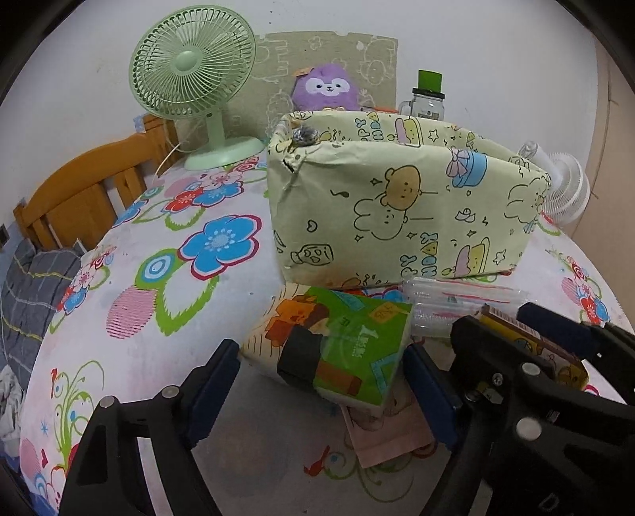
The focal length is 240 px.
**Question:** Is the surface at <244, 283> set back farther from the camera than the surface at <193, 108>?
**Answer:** no

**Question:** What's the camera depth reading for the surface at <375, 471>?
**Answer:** 0.086 metres

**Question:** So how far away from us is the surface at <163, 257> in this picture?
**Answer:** 0.203 metres

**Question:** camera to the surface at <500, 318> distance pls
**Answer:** 0.085 metres

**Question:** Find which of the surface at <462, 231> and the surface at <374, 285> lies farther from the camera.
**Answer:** the surface at <374, 285>

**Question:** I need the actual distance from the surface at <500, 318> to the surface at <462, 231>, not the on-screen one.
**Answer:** 0.066 metres

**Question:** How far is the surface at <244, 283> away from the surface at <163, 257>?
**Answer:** 0.103 metres

